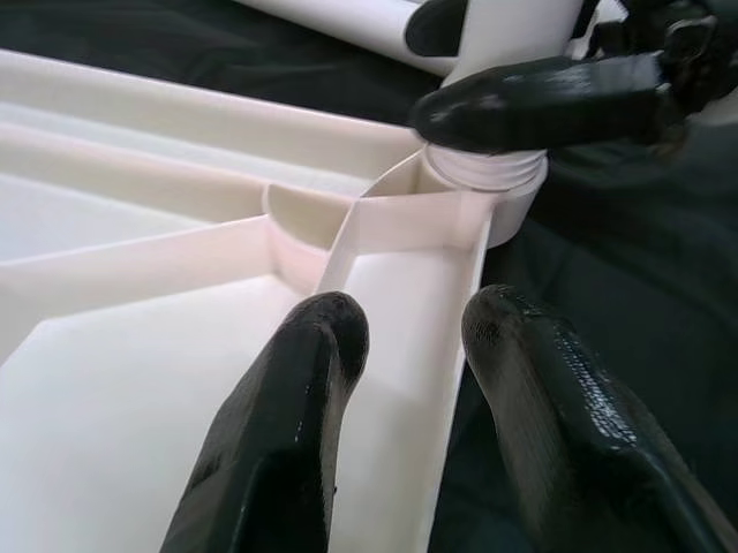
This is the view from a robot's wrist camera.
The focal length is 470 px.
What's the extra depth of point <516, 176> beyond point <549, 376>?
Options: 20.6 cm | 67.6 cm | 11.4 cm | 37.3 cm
11.4 cm
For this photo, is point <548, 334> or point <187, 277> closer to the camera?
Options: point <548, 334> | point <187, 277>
point <548, 334>
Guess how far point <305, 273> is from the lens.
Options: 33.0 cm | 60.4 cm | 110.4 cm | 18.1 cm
18.1 cm
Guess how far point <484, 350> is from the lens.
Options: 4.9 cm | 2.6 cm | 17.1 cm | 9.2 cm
9.2 cm
